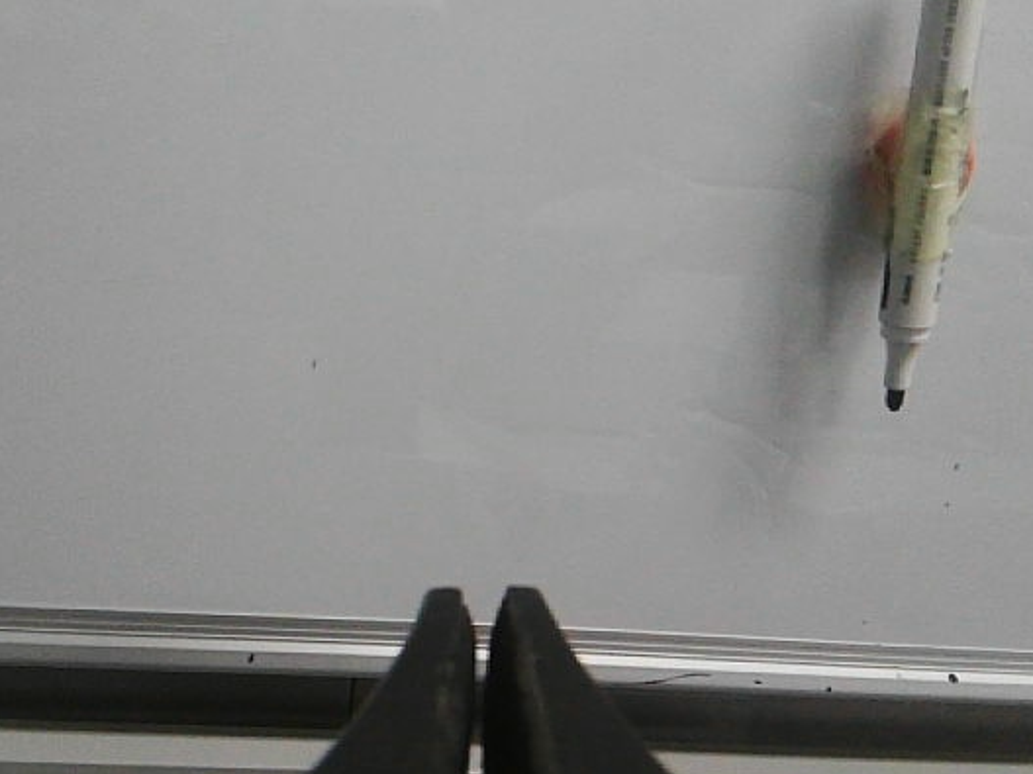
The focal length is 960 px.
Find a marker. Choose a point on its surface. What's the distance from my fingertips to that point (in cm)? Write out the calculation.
Where the fingertips would meet: at (483, 657), depth ≈ 11.6 cm
Marker: at (932, 175), depth ≈ 25.2 cm
Ahead = object depth − fingertip depth = 25.2 − 11.6 = 13.6 cm
Right of the fingertips ≈ 11.5 cm
Down from the fingertips ≈ -8.7 cm
Distance = √(ahead² + right² + down²) = √(13.6² + 11.5² + (-8.7)²) = 19.8 cm
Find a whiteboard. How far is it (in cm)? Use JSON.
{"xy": [310, 283], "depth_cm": 26.7}
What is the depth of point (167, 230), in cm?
25.8
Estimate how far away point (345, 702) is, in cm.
31.6
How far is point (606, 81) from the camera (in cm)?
25.7
